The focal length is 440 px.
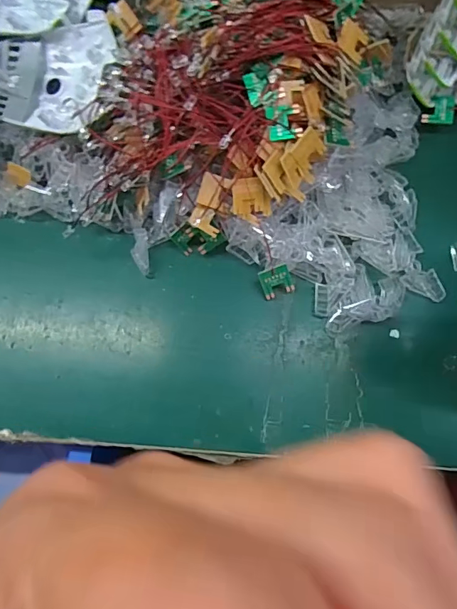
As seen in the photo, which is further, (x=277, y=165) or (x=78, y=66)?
(x=78, y=66)

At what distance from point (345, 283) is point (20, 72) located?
32.4 cm

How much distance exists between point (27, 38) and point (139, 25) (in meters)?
0.096

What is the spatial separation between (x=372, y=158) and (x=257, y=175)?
4.86 inches

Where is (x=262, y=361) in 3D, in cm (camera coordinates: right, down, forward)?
(2.8, 4.7, 36.2)

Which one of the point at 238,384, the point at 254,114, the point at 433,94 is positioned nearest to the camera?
the point at 254,114

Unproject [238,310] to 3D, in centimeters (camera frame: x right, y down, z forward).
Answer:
(0.8, 0.5, 37.2)

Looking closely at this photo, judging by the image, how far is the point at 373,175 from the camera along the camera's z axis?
1.263ft

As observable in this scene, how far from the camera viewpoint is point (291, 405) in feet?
1.163

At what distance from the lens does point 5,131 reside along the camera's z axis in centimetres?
37.4

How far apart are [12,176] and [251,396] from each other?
274mm

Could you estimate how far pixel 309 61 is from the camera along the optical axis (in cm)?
33.2

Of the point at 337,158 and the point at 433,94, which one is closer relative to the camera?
the point at 337,158

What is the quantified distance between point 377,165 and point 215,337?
20.2 cm

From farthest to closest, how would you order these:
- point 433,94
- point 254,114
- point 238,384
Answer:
point 433,94 > point 238,384 > point 254,114

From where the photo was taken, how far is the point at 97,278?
37.5 cm

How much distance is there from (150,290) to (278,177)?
0.139 meters

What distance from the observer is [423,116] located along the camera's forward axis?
0.398 metres

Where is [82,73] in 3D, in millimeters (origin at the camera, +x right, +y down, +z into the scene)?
(-119, -188, 362)

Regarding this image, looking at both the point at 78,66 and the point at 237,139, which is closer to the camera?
the point at 237,139

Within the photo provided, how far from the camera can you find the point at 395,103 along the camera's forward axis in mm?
404

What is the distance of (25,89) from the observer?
367 millimetres

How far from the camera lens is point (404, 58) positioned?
0.408m
